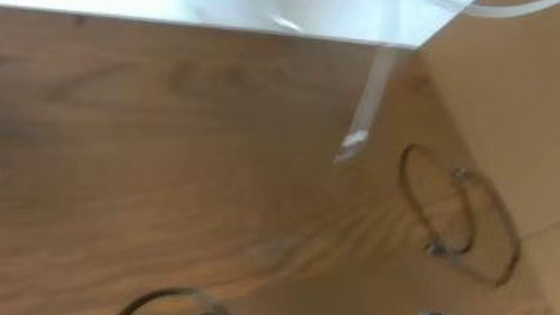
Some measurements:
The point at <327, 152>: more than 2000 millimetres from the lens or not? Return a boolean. false
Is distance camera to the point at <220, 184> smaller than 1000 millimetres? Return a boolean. true
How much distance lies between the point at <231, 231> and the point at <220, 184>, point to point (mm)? Around 56 millimetres, point to point.
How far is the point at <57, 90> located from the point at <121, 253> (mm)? Around 177 millimetres, point to point.
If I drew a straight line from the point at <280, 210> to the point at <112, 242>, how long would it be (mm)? Just about 199 millimetres.
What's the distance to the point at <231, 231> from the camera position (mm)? About 554 millimetres from the camera.
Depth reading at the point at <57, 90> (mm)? The camera is 521 millimetres from the point at <57, 90>.
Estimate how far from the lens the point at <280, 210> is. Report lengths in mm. The depth is 604 millimetres.
